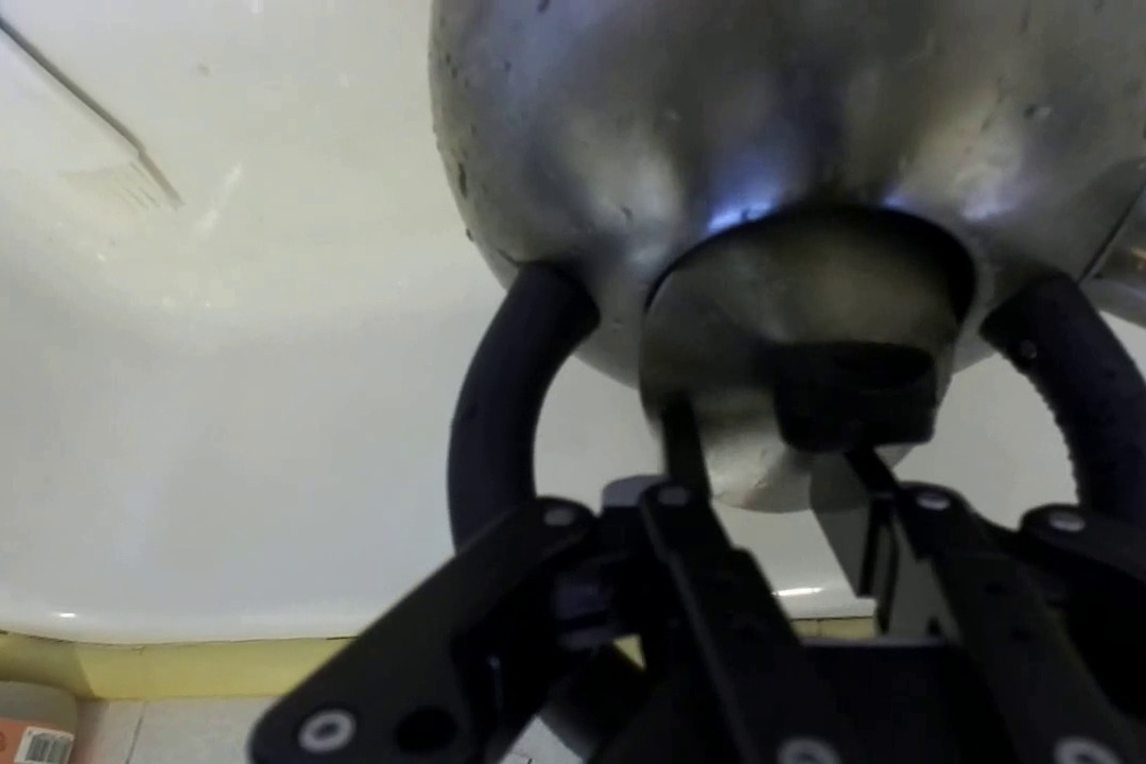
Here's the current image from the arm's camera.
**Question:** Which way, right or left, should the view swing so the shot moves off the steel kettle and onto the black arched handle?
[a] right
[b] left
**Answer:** [b] left

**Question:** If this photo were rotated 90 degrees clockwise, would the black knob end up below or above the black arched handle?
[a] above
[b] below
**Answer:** [b] below

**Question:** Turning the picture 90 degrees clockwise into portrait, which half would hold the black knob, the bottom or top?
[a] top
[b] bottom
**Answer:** [b] bottom

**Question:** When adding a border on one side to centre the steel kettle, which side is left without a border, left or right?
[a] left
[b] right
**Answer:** [a] left

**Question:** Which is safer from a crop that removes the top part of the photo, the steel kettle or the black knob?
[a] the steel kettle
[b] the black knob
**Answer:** [b] the black knob

